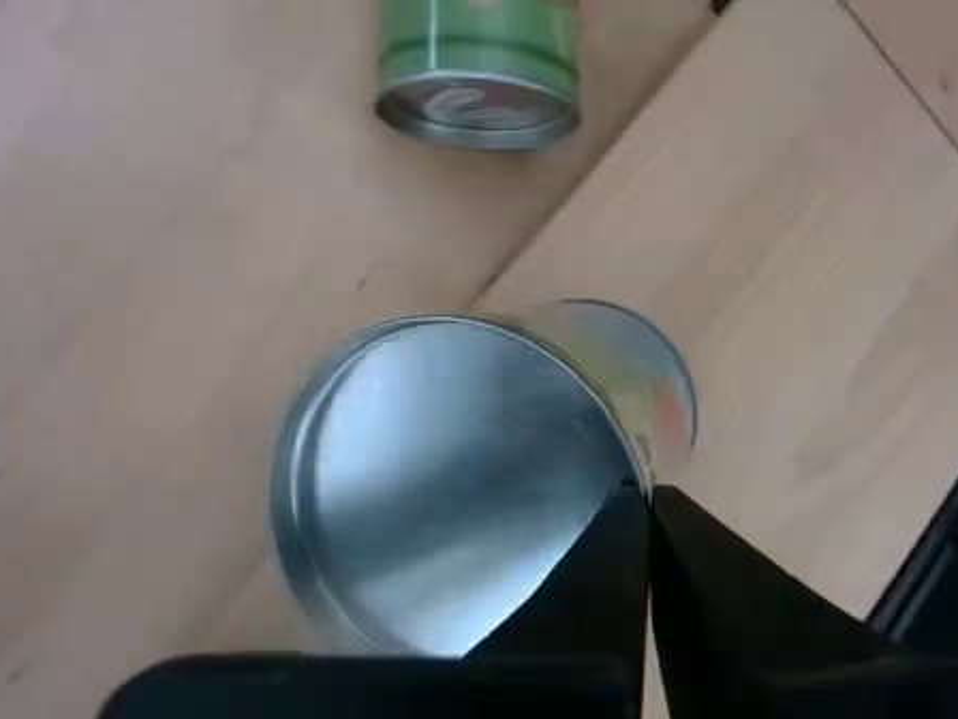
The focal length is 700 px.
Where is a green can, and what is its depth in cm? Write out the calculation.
Pixel: (477, 54)
Opposite edges: (379, 74), (576, 74)
Span in the image = 576 - 379 = 197 px
True span ≈ 5.9 cm
Distance from the camera = focal length × true span / span in the image = 700 × 5.9 / 197 = 21.0 cm
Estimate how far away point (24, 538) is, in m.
0.223
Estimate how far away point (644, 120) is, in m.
0.238
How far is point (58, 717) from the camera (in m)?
0.229
